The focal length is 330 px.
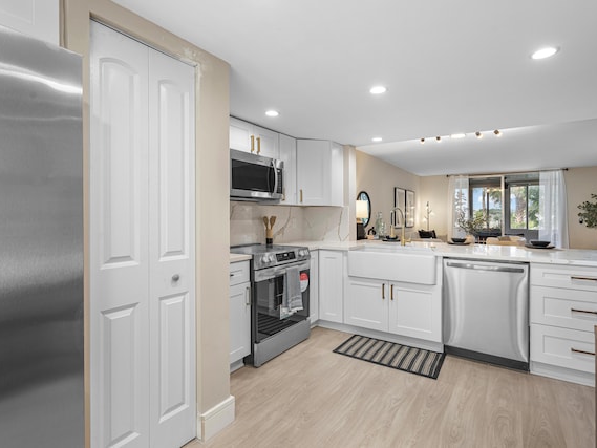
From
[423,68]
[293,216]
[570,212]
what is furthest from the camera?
[570,212]

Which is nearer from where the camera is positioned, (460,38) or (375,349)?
(460,38)

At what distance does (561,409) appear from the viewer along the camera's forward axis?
6.87 feet

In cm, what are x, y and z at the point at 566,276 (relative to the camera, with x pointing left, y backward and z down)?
(-205, -247, 40)

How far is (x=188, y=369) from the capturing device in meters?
1.76

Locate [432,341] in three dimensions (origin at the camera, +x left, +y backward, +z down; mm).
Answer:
(-1242, -3015, 1085)

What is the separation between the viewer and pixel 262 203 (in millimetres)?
3414

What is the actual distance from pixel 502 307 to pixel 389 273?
0.97m

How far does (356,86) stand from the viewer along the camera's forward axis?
233cm

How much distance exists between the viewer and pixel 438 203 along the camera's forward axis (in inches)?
355

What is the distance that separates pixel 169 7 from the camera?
4.83 feet

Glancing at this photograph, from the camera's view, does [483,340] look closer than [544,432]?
No

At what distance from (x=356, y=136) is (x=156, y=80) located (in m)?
2.58

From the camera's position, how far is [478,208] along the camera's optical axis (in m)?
8.69

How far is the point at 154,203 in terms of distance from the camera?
1.61 m

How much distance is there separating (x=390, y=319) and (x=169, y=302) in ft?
7.44

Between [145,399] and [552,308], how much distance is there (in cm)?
285

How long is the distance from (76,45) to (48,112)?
1.76 ft

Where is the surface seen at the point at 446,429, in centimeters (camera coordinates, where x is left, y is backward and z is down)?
(-87, -192, 121)

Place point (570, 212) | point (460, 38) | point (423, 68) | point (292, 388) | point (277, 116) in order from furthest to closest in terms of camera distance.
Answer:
point (570, 212), point (277, 116), point (292, 388), point (423, 68), point (460, 38)

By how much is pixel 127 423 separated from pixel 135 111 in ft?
4.63

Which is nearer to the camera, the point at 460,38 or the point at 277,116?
the point at 460,38

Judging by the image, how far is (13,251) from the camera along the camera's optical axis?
867mm
